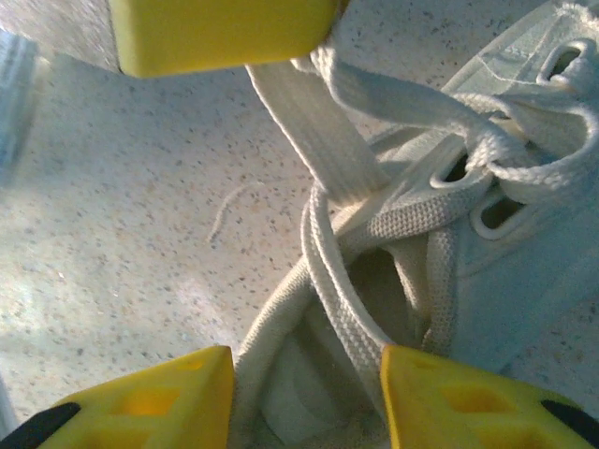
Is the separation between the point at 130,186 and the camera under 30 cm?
Yes
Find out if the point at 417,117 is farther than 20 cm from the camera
No
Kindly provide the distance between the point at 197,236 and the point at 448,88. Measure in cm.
That's roughly 15.0 cm.
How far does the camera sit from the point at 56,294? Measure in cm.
The depth is 23.9 cm.
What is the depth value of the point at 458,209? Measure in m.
Roughly 0.089 m.
